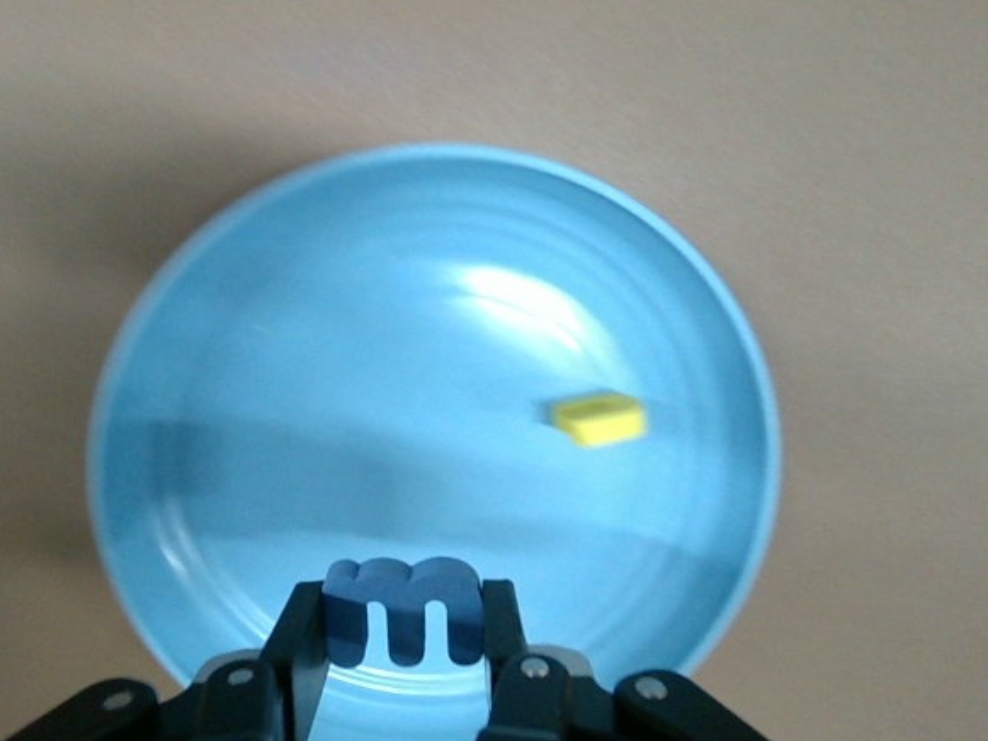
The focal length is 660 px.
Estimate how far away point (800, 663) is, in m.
0.242
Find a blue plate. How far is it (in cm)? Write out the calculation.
Pixel: (332, 383)
Edge pixels: (94, 410), (776, 418)
Size in pixels = sqrt((776 - 94)**2 + (418 - 410)**2) = 682 px
Real size ~ 19.0 cm
Distance from the camera = focal length * real size / size in pixels = 660 * 19.0 / 682 = 18.4 cm
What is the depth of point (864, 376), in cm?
21.5
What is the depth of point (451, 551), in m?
0.214
